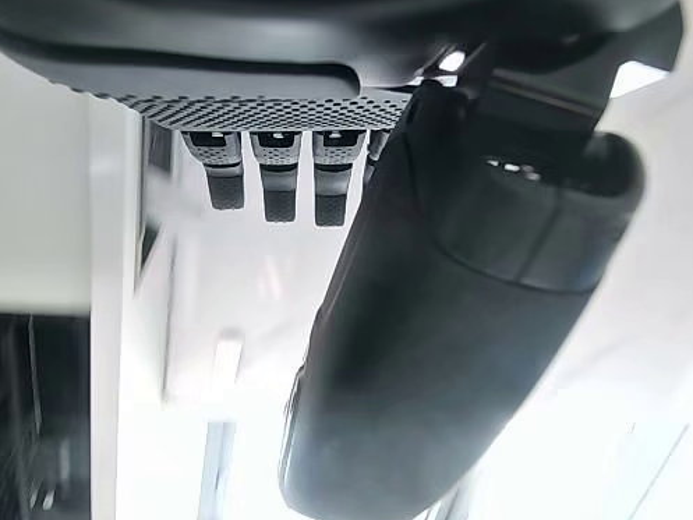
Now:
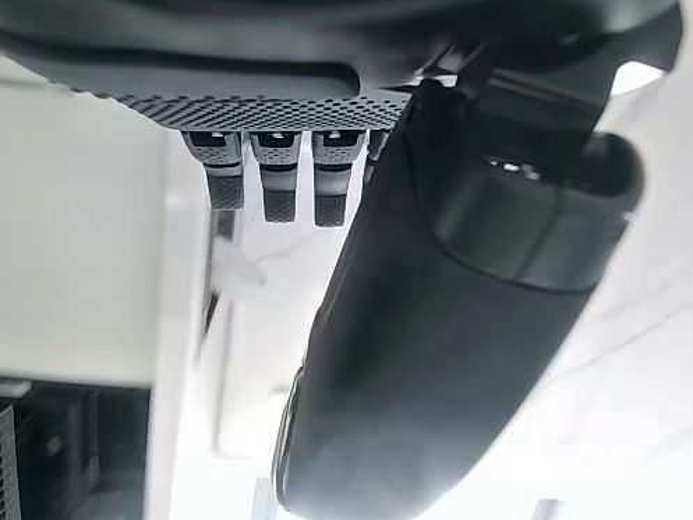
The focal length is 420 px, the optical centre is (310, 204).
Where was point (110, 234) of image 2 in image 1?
[33, 161]
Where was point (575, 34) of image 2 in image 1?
on the gripper
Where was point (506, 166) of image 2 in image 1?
on the gripper
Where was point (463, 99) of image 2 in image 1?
on the gripper
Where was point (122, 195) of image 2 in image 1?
[42, 118]
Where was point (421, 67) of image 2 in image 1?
on the gripper
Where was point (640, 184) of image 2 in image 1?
on the gripper
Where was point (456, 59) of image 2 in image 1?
on the gripper
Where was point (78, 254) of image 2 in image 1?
out of view
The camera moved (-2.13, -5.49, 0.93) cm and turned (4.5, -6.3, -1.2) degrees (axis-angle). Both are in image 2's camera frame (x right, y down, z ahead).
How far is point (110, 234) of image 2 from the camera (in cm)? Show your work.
Same point in image 1: (33, 161)
Lens distortion: small
Corrected for the turn = (33, 161) rotated by (-4.5, 6.3, 1.2) degrees = (97, 191)
Disparity in y = 191 − 234 = -43 px
Pixels from centre = 191 − 204 = -13 px
Depth = (focal length × move down − pixels from centre × move ahead) ÷ disparity = (420 × (-5.49) − (-13) × 0.93) ÷ (-43) = (-2305.8 − (-12.09)) ÷ (-43) = -2293.71 ÷ (-43) = 53.3 cm
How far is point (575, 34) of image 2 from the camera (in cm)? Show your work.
Same point in image 1: it moves with the camera, so can't triangulate
Depth by eye ≈ 5.2 cm
